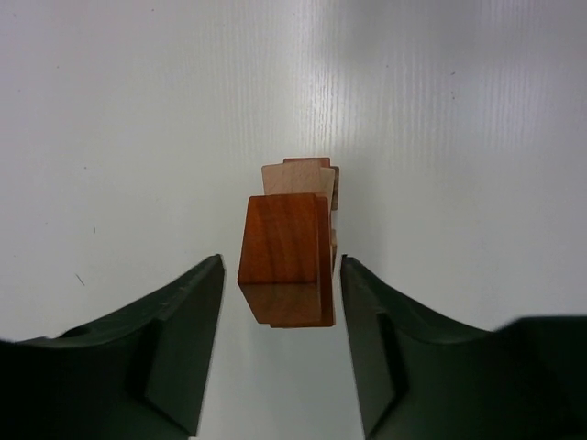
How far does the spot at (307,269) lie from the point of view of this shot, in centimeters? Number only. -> 13.7
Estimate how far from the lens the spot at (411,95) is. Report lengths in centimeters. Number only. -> 28.1
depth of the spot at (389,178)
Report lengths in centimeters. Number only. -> 29.3
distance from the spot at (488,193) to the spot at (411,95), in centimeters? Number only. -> 10.0
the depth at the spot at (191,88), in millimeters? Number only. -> 295
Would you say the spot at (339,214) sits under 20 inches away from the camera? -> yep
